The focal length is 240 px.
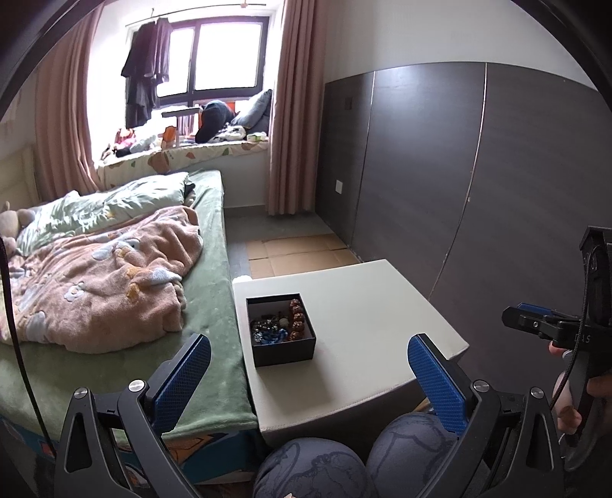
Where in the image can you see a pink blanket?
[100, 284]

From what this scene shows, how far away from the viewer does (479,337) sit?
2.220 feet

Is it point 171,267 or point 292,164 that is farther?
point 292,164

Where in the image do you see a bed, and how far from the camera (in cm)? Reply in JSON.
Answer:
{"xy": [214, 299], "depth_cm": 49.4}

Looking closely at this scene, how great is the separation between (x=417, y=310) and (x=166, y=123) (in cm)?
212.7

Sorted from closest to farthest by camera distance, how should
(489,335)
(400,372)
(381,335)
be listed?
(400,372) → (381,335) → (489,335)

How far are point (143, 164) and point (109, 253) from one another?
1415 mm

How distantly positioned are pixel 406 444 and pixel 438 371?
241mm

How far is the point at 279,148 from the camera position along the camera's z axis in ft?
5.203

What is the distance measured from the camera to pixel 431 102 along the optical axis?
27.56 inches

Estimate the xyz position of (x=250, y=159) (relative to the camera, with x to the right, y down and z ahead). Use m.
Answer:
(-0.458, -0.849, 1.708)

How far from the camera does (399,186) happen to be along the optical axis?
1026mm

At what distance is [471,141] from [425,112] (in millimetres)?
277

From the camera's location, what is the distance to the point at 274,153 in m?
1.591

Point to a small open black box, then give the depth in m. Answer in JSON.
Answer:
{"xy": [285, 351], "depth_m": 0.355}

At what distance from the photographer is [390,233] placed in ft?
3.800

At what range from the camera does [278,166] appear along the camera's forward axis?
1.662 meters

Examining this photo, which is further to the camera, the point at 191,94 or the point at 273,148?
the point at 191,94

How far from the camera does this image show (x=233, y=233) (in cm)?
168.1

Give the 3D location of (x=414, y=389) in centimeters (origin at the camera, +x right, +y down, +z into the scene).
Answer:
(20.7, 23.7, 37.7)

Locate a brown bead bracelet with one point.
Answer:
(297, 318)

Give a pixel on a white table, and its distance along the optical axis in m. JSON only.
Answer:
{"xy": [363, 326], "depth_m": 0.462}
